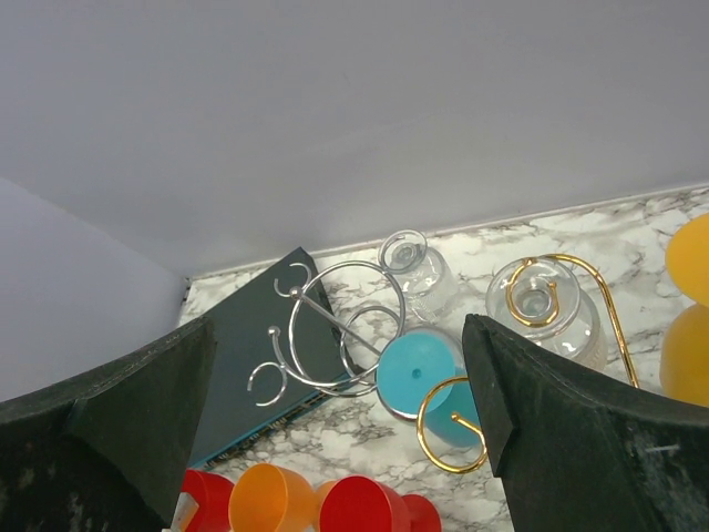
1. In terms of depth, which comes first from the camera: point (x=496, y=166) or point (x=471, y=83)?
a: point (x=471, y=83)
b: point (x=496, y=166)
a
2. In terms of depth, which comes first from the camera: point (x=675, y=292) or point (x=309, y=234)?
a: point (x=675, y=292)
b: point (x=309, y=234)
a
3. In terms of depth, which comes first from the camera: point (x=296, y=329) or point (x=617, y=135)?
a: point (x=296, y=329)
b: point (x=617, y=135)
b
